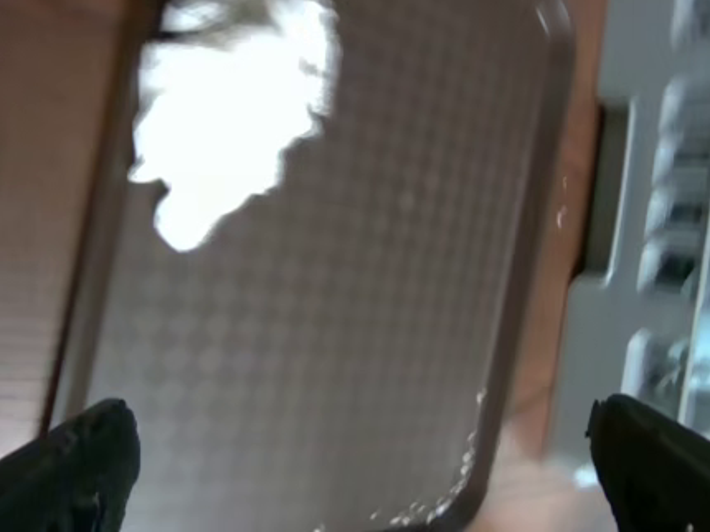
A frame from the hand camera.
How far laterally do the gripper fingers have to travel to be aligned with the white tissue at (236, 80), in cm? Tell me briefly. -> 6.2 centimeters to the left, roughly.
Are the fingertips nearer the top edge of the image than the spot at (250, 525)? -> Yes.
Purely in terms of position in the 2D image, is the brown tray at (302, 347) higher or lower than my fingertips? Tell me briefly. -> The brown tray at (302, 347) is higher in the 2D image.
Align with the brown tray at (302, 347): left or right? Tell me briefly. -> Going by the photo, left.
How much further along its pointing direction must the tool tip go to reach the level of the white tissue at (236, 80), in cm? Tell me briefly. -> 20.7 centimeters or so.
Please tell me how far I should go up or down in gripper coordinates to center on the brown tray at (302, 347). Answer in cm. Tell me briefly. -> It's 12.1 centimeters down.
